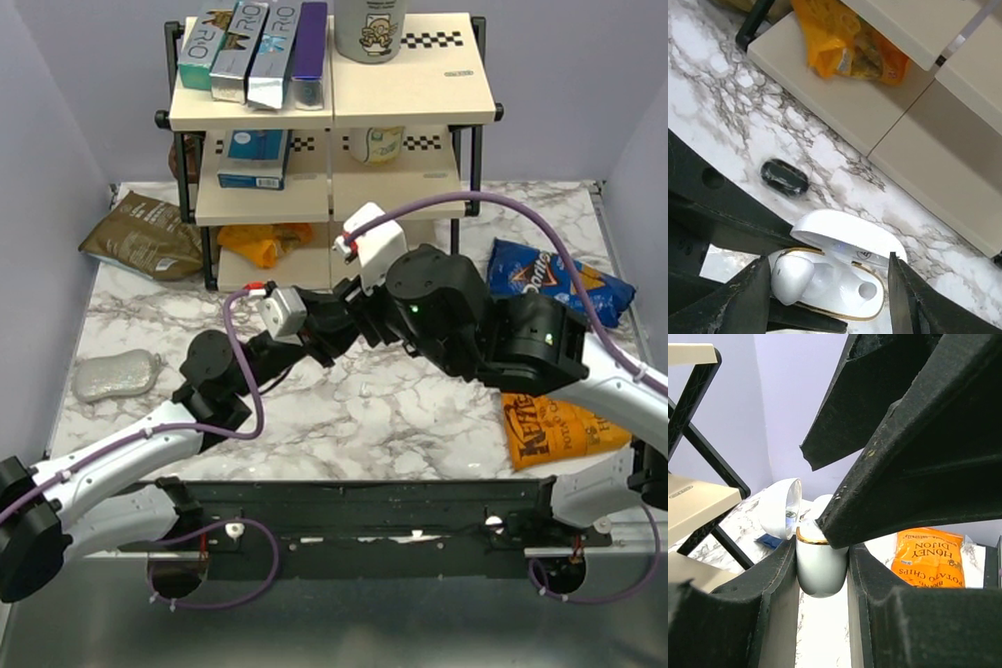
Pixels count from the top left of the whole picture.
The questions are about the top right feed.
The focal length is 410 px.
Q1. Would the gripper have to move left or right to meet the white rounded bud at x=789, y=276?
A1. left

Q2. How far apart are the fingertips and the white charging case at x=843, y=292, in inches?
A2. 1.1 inches

